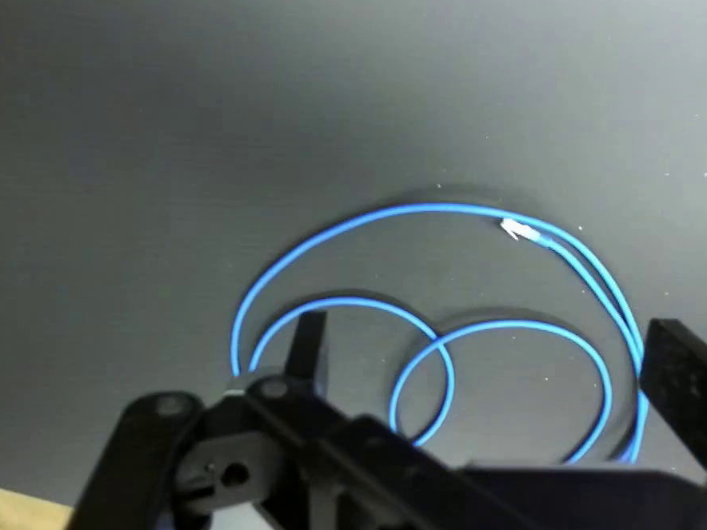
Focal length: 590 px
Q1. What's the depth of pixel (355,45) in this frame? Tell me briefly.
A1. Pixel (355,45) appears at a camera distance of 42.3 centimeters.

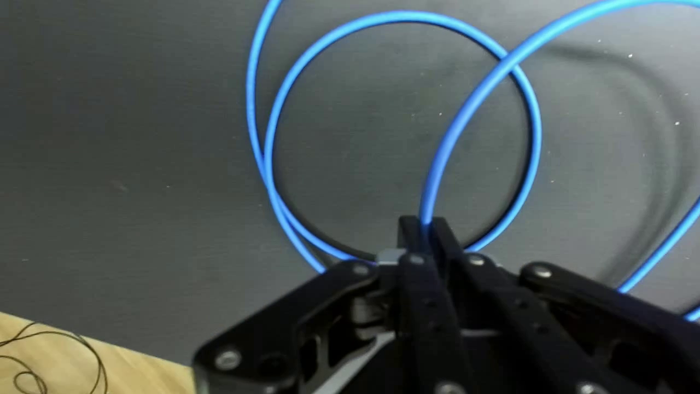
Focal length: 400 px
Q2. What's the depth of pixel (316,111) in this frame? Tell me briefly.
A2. Pixel (316,111) appears at a camera distance of 29.4 centimeters.

